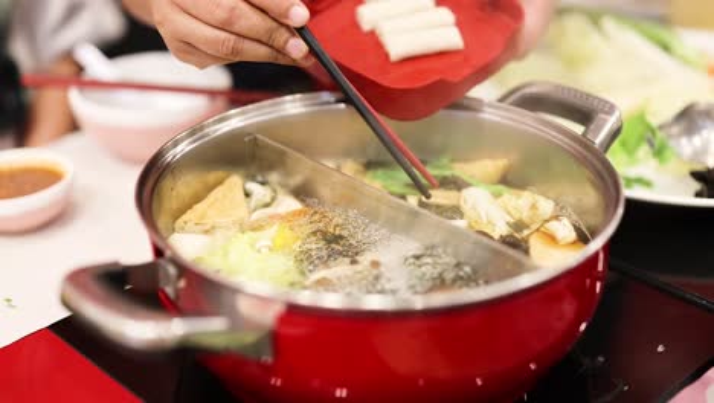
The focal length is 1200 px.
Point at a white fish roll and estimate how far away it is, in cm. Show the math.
Location: (423, 41)
Edge pixels: (385, 48), (463, 38)
Apparent size = √((463 - 385)² + (48 - 38)²) = 79 px
True size ≈ 5.2 cm
Distance = focal length · true size / apparent size = 1200 · 5.2 / 79 = 79.0 cm
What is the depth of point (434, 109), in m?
0.758
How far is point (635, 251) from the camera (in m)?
0.783
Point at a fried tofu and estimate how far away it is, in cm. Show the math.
Location: (217, 209)
Edge pixels: (176, 231), (243, 193)
Apparent size = √((243 - 176)² + (231 - 193)²) = 77 px
True size ≈ 4.6 cm
Distance = focal length · true size / apparent size = 1200 · 4.6 / 77 = 71.7 cm
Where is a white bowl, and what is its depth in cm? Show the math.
Location: (147, 109)
Edge pixels: (80, 125), (231, 78)
Apparent size = √((231 - 80)² + (125 - 78)²) = 158 px
True size ≈ 11.9 cm
Distance = focal length · true size / apparent size = 1200 · 11.9 / 158 = 90.4 cm
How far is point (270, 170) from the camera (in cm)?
76.0
